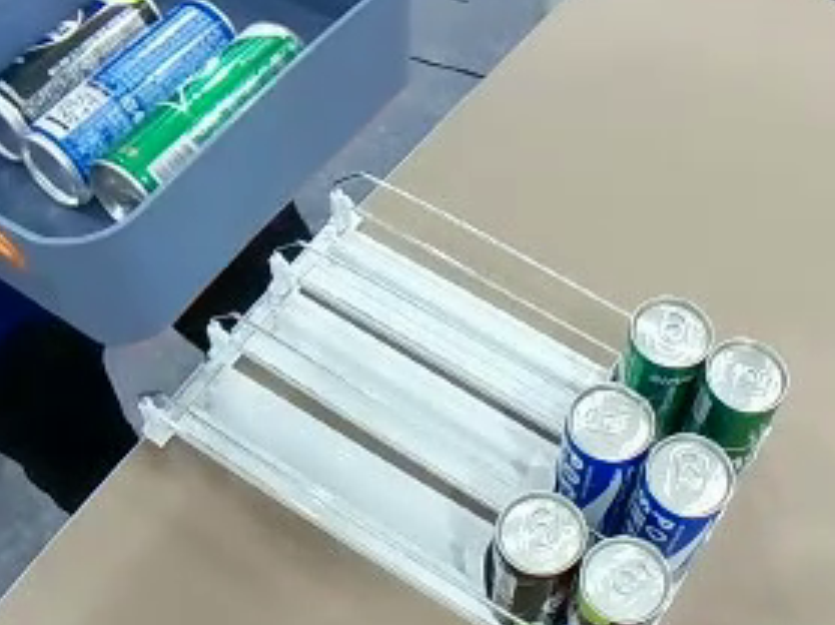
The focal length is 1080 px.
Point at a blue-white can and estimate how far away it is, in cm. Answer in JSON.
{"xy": [611, 419], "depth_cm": 62.1}
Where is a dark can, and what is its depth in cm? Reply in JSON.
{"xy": [103, 22], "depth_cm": 60.8}
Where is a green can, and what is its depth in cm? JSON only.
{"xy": [178, 127], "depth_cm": 58.5}
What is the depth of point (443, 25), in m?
2.24
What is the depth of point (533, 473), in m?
0.75
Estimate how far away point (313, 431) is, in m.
0.77
